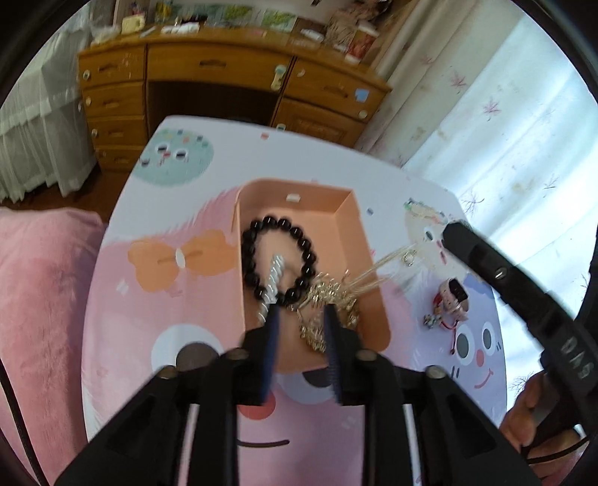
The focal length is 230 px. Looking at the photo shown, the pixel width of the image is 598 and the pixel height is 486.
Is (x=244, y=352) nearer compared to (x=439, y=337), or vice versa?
(x=244, y=352)

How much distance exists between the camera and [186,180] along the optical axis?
0.807 ft

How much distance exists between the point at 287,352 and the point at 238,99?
0.87m

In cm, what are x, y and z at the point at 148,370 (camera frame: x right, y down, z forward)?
(-12.9, 10.0, 14.9)

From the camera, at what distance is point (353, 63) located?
0.63 m

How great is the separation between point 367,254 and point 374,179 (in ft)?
0.66

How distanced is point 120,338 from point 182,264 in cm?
9.6

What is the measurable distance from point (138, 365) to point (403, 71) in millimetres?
979

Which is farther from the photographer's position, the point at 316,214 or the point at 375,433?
the point at 316,214

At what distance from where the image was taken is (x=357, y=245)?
0.24 meters

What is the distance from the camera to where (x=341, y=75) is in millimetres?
570

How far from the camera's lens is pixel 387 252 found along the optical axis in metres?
0.30

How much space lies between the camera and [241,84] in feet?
1.93

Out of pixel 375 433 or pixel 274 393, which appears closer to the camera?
pixel 375 433

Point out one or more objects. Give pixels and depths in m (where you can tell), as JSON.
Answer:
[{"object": "cartoon-print table", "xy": [168, 310], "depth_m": 0.179}, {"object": "pearl necklace", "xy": [385, 264]}, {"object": "tiny charm", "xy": [430, 320], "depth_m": 0.269}, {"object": "orange tray", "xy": [336, 224], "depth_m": 0.283}, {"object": "pink blanket", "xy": [41, 280]}, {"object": "pale bead bracelet", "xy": [275, 277]}]

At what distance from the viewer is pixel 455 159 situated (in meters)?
0.46

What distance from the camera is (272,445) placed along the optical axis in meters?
0.15

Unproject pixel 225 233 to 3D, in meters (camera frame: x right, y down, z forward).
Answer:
(-0.075, -0.021, 0.232)
